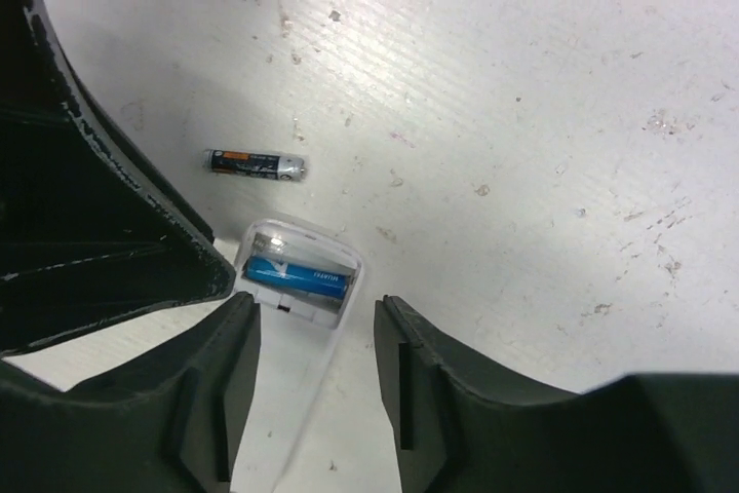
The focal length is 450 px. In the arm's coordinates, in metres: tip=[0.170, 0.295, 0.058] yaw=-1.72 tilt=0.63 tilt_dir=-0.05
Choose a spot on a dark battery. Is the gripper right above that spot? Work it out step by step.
Dark battery: at (275, 166)
Where the gripper would land: (326, 256)
Gap right in the image ~ -0.020 m
Gap up in the image ~ 0.040 m
Image right, in the arm's axes = (cos(yaw), sin(yaw)) = (cos(-1.72), sin(-1.72)) = (-0.149, -0.989)
Image up, in the arm's axes = (-sin(yaw), cos(yaw)) = (0.989, -0.149)
Move = gap right * image right + gap up * image up = -0.020 * (-0.149, -0.989) + 0.040 * (0.989, -0.149) = (0.043, 0.014) m
Goal = tip + move = (0.170, 0.295) + (0.043, 0.014) = (0.213, 0.309) m
Length of the move = sqrt(0.043**2 + 0.014**2) = 0.045 m
Lined up (within 0.02 m)? 0.045 >= 0.02, so no
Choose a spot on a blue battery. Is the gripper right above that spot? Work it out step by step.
Blue battery: at (275, 272)
Where the gripper would land: (326, 256)
Gap right in the image ~ -0.021 m
Gap up in the image ~ -0.005 m
Image right, in the arm's axes = (cos(yaw), sin(yaw)) = (cos(-1.72), sin(-1.72)) = (-0.149, -0.989)
Image up, in the arm's axes = (-sin(yaw), cos(yaw)) = (0.989, -0.149)
Move = gap right * image right + gap up * image up = -0.021 * (-0.149, -0.989) + (-0.005) * (0.989, -0.149) = (-0.002, 0.022) m
Goal = tip + move = (0.170, 0.295) + (-0.002, 0.022) = (0.168, 0.317) m
Length of the move = sqrt((-0.002)**2 + 0.022**2) = 0.022 m
Lined up (within 0.02 m)? 0.022 >= 0.02, so no
